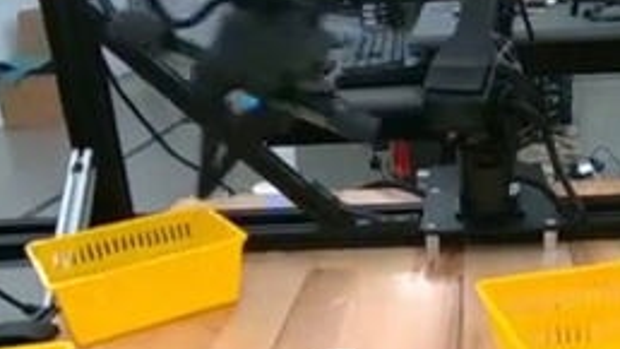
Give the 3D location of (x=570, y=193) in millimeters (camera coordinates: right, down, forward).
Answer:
(250, 18, 721)

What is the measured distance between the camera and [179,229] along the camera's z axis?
707 mm

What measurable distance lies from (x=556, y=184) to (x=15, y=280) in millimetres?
539

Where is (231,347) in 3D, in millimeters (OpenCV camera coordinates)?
(-55, 126, 568)

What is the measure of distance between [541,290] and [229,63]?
24.9 centimetres

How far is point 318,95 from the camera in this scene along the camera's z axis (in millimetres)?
527

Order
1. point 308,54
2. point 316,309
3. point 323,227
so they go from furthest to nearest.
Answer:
point 323,227
point 316,309
point 308,54

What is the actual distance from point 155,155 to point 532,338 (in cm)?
50.8

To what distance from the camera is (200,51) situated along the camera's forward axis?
20.32 inches

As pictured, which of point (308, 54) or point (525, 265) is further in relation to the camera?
point (525, 265)

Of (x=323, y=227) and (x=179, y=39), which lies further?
(x=323, y=227)

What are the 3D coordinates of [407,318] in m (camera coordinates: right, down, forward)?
(0.074, 0.108, 0.574)

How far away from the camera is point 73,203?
2.396 feet

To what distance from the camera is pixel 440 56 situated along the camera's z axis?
2.214ft

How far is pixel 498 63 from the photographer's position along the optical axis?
66.1cm

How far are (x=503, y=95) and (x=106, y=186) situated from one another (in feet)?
1.233

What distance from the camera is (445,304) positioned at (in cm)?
58.8

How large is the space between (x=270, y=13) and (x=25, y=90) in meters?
4.382

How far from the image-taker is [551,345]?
49.7cm

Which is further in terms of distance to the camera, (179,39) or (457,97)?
(457,97)

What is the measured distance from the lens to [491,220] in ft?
2.277

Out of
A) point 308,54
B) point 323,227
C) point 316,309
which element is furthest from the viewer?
point 323,227

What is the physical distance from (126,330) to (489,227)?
317 mm
